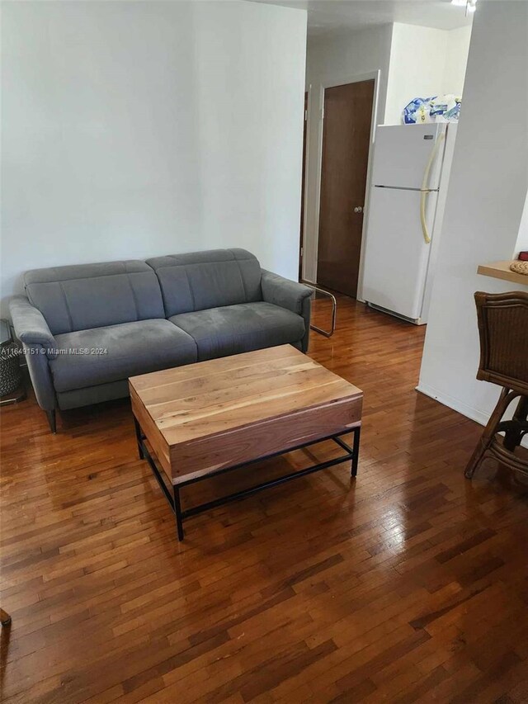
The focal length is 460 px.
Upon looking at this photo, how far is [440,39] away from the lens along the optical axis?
4.18m

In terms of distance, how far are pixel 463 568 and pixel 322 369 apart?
1.05m

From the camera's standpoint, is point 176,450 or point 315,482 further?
point 315,482

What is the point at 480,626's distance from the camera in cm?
156

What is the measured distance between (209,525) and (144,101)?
2.91 m

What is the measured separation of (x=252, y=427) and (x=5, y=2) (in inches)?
115

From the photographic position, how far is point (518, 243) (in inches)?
91.5

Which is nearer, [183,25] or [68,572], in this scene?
[68,572]

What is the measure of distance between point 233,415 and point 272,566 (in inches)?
23.9

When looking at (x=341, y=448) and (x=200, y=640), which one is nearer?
(x=200, y=640)

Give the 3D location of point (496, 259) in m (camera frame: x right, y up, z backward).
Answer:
(1.23, 0.49, -2.43)

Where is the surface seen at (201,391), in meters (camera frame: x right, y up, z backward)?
(-0.29, -0.18, -2.10)

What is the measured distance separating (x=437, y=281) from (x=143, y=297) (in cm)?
195

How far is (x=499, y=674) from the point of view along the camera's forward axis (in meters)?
1.41

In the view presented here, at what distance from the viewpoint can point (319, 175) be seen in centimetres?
516

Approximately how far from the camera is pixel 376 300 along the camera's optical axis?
458cm

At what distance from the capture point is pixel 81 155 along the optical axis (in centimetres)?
316

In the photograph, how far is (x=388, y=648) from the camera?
1.48 meters

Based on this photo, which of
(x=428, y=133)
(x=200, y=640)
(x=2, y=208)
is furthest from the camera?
(x=428, y=133)

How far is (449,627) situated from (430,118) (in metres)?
3.82

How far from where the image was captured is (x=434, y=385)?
9.74 ft

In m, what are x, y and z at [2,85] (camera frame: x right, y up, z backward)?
(-1.62, 1.65, -2.82)

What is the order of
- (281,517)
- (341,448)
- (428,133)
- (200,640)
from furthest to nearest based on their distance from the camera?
(428,133), (341,448), (281,517), (200,640)
